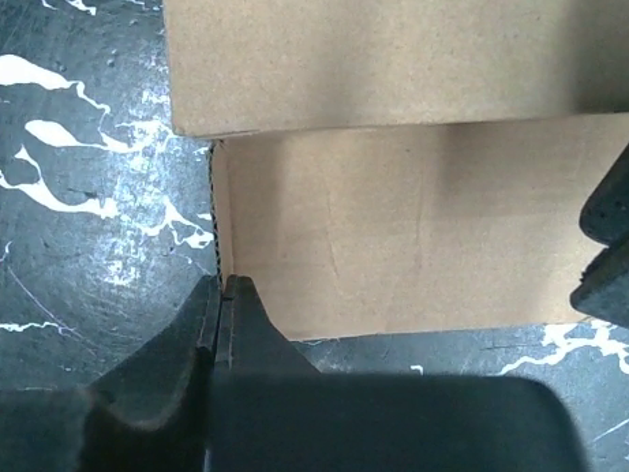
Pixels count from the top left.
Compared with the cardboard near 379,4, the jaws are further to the left in the image.
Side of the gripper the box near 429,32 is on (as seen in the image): right
